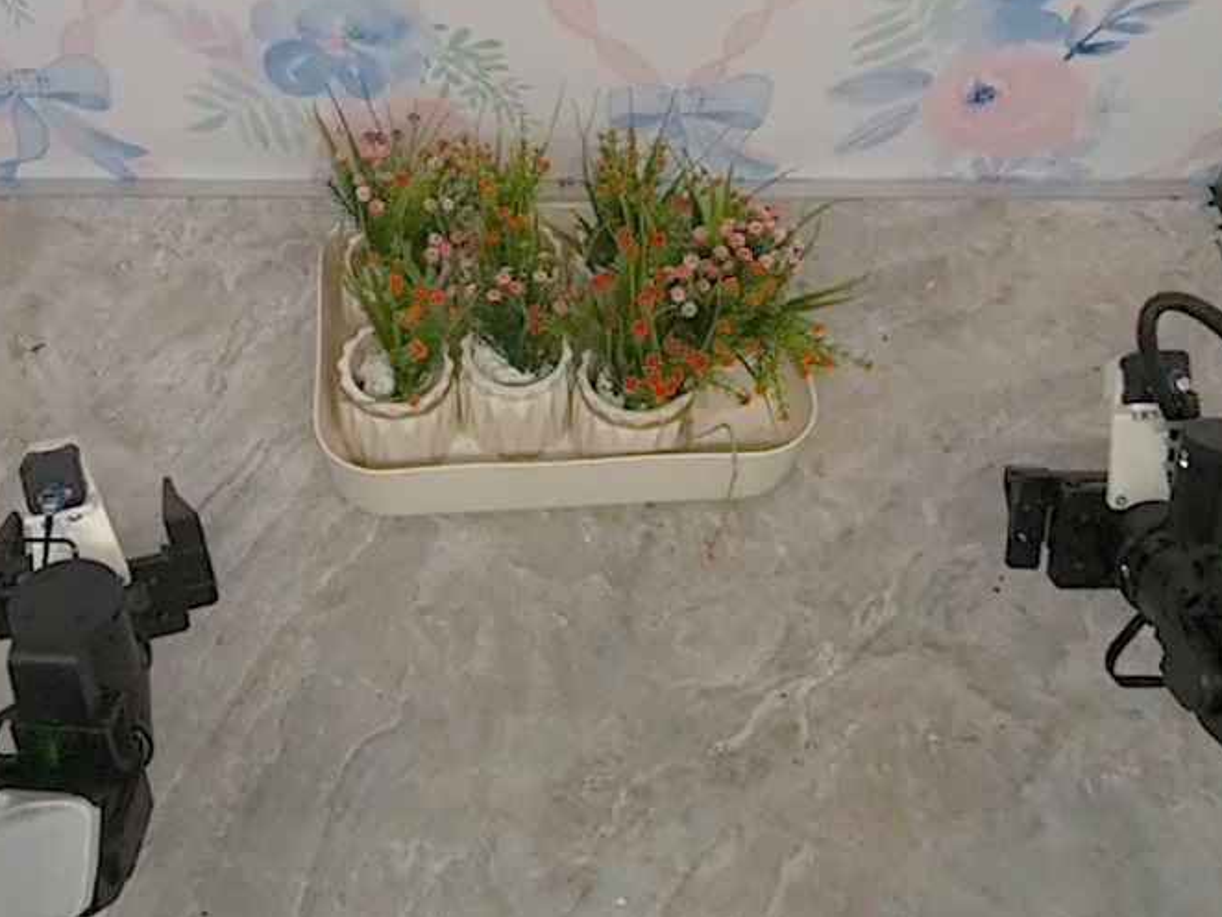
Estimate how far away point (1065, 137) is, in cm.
123.6
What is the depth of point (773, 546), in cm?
101.5
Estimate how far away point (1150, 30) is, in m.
1.14
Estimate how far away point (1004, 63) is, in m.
1.17
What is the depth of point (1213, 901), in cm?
85.6
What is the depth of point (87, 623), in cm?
69.0
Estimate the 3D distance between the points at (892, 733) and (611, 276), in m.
0.36
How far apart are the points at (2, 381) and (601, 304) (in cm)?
49.8
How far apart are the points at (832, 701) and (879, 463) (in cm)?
20.6
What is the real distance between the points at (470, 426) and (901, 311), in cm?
38.7
